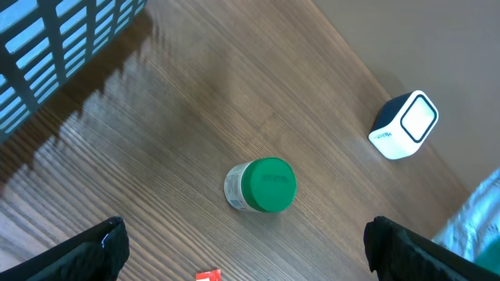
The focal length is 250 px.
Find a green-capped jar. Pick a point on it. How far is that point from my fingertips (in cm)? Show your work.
Where the fingertips would meet: pixel (248, 230), depth ≈ 9.5 cm
Green-capped jar: pixel (259, 183), depth ≈ 29.4 cm
Ahead = object depth - fingertip depth = 29.4 - 9.5 = 19.9 cm
Right of the fingertips ≈ 1.2 cm
Down from the fingertips ≈ 1.5 cm
Straight-line distance = sqrt(ahead^2 + right^2 + down^2) = sqrt(19.9^2 + 1.2^2 + 1.5^2) = 20.0 cm
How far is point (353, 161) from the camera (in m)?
0.50
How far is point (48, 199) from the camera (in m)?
0.27
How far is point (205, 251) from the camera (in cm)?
33.0
